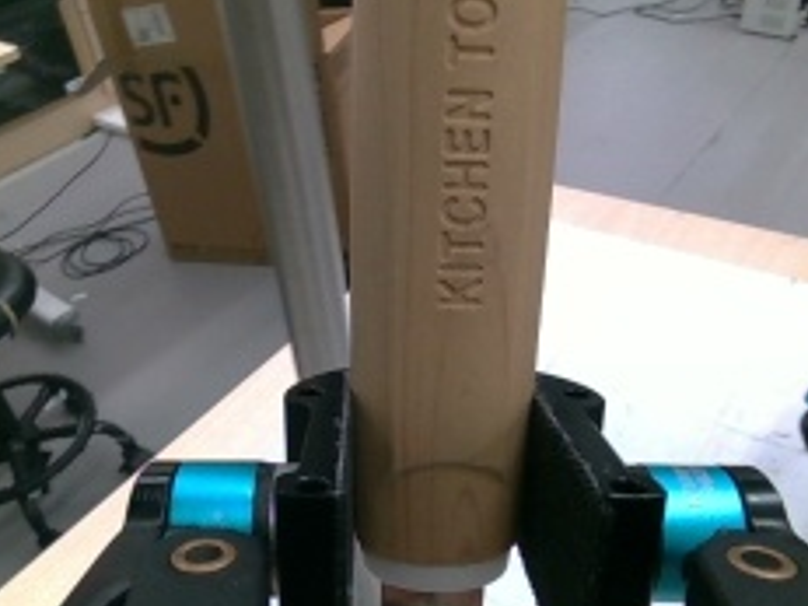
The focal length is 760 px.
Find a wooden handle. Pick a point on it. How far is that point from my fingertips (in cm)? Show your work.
Where the fingertips would meet: at (429, 450), depth ≈ 11.4 cm
Wooden handle: at (449, 243), depth ≈ 8.8 cm
Forward = object depth − fingertip depth = 8.8 − 11.4 = -2.6 cm
Right of the fingertips ≈ 0.0 cm
Down from the fingertips ≈ -2.5 cm
Total distance = √(forward² + right² + down²) = √((-2.6)² + 0.0² + (-2.5)²) = 3.6 cm
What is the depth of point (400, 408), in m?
0.09
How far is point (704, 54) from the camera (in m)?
2.63
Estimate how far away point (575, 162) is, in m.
2.14
